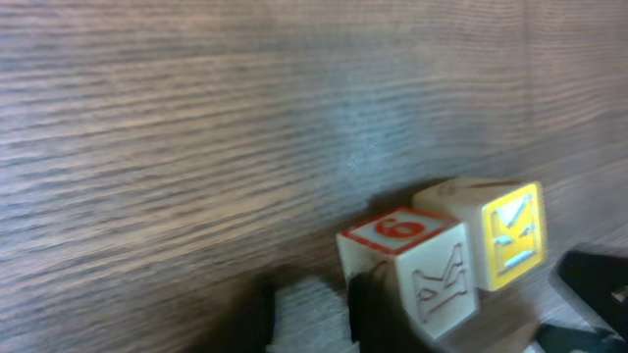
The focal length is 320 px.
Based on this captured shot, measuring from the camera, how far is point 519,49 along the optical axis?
0.147 metres

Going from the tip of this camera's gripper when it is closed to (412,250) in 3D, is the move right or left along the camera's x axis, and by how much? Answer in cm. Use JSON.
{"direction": "right", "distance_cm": 2.7}

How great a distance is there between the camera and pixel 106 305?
81mm

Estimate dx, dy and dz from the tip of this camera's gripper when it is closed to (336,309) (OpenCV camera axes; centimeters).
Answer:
(0.8, 1.2, 1.6)

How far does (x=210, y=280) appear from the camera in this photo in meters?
0.092

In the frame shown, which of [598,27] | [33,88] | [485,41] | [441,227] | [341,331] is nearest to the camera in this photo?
[33,88]

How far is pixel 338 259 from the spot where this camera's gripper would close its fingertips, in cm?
1.8

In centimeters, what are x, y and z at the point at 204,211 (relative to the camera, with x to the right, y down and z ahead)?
(-3.1, 0.9, 9.0)

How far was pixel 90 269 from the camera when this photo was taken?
0.259 ft

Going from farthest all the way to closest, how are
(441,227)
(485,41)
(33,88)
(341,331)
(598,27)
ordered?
(598,27), (485,41), (341,331), (441,227), (33,88)

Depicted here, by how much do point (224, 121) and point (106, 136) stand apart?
0.096ft

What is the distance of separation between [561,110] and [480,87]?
0.213 ft

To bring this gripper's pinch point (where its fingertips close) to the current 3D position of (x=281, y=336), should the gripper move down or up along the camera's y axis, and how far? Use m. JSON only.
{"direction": "down", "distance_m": 0.018}

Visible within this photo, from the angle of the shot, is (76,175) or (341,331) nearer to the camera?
(76,175)

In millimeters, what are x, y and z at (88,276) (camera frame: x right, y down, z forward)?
(-57, 25, 79)

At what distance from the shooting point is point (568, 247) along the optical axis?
0.580 feet

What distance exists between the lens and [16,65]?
0.071 meters

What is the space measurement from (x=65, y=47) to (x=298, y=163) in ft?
0.215

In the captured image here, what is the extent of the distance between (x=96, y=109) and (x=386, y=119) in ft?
0.289

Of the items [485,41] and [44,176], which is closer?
[44,176]

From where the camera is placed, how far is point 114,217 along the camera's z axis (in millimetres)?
80

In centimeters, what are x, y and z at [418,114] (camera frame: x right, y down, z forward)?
(3.9, -2.4, 12.2)

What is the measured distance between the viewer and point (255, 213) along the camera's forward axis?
0.097m

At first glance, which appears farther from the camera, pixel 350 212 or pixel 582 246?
pixel 582 246

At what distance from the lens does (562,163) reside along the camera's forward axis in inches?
6.62

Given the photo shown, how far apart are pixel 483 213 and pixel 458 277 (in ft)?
0.068

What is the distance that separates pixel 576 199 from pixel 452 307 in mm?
139
